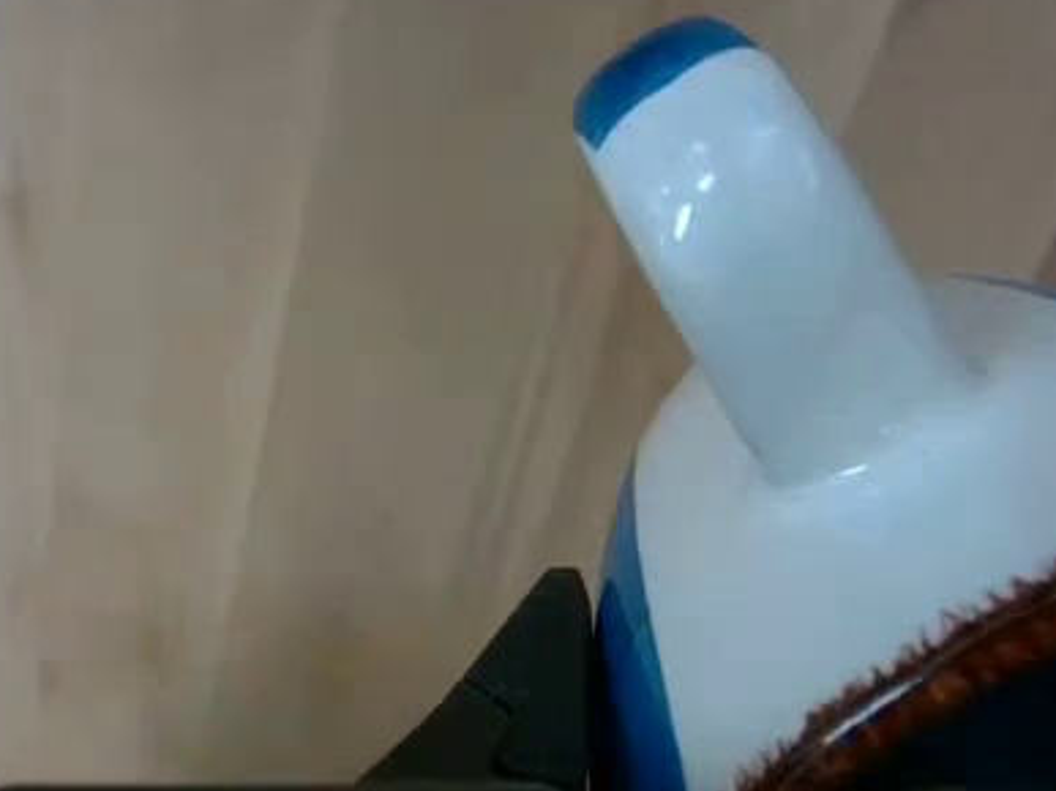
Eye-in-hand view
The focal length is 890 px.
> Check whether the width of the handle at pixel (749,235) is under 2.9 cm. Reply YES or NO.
YES
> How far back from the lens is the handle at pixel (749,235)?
around 6.0 cm
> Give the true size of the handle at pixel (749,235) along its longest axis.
around 3.4 cm
